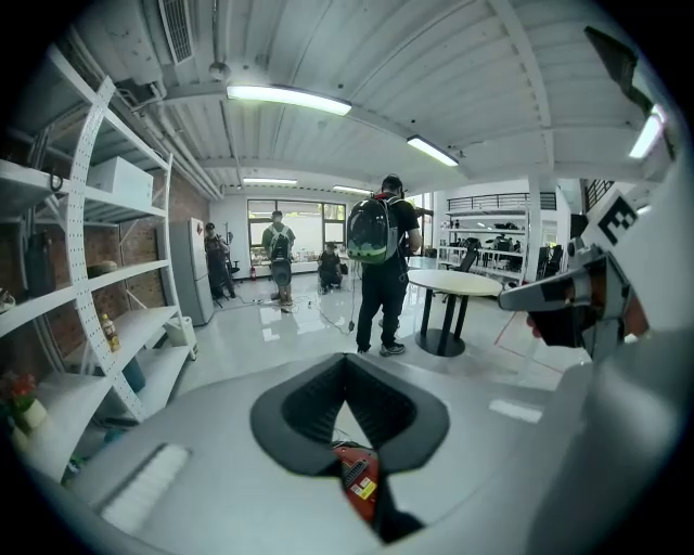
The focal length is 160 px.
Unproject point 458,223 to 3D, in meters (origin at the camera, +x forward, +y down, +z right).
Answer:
(3.239, -1.292, 2.556)

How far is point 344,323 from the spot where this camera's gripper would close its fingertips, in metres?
2.026

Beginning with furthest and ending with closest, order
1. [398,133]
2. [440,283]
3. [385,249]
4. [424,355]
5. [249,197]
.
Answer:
[249,197] → [398,133] → [424,355] → [440,283] → [385,249]

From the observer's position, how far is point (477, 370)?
1.080 metres

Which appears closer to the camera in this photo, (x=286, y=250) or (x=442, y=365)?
(x=442, y=365)

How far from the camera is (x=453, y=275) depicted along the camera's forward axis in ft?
4.753

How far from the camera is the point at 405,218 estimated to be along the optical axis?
0.992m

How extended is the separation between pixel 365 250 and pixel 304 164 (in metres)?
3.139

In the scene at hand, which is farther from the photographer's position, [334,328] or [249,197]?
[249,197]

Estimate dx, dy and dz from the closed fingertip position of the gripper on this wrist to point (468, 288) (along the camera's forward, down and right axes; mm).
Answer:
(947, 12, 901)

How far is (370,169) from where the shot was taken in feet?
11.041

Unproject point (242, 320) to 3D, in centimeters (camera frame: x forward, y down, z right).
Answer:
(208.7, 57.6, -148.5)

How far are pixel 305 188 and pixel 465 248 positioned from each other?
4.539 metres

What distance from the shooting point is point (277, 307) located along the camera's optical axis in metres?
2.571

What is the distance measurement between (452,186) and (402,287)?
3959 mm

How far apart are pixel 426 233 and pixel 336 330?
16.948 ft

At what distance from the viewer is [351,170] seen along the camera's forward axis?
3441 mm

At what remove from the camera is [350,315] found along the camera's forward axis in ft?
7.479

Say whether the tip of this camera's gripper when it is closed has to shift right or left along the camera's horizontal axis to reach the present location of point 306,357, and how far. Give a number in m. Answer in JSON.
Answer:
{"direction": "left", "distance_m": 0.379}

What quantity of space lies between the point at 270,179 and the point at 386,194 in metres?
3.033

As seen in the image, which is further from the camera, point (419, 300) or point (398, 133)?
point (419, 300)

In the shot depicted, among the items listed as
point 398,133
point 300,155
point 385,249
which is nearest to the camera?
point 385,249

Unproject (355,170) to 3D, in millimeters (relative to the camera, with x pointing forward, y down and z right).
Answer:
(3443, -2575, 203)

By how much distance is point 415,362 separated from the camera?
1.298 meters

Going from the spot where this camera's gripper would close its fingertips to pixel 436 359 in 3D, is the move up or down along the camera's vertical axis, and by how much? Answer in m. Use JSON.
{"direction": "down", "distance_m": 0.668}

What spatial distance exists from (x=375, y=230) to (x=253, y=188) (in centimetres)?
485.2

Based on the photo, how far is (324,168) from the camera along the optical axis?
3161 millimetres
